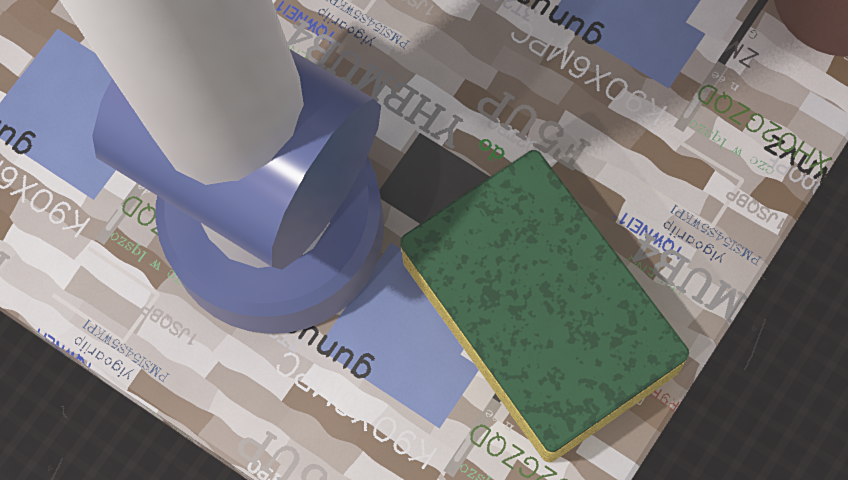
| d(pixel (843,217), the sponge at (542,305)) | 76 cm |
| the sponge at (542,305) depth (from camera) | 62 cm |
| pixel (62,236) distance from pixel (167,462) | 64 cm |
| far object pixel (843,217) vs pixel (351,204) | pixel (843,217) |
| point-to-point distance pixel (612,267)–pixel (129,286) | 19 cm |
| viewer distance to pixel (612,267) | 62 cm |
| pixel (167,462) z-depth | 128 cm |
